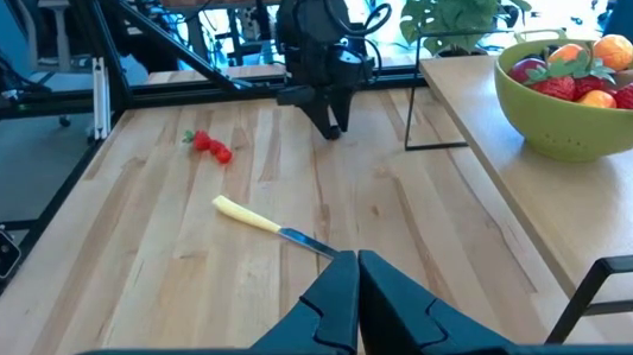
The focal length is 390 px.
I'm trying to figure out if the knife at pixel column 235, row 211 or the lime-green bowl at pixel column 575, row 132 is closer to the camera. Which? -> lime-green bowl
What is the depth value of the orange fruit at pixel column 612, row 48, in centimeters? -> 29.1
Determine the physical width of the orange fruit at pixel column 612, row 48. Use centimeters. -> 2.8
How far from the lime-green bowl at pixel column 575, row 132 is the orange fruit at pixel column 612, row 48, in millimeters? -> 70
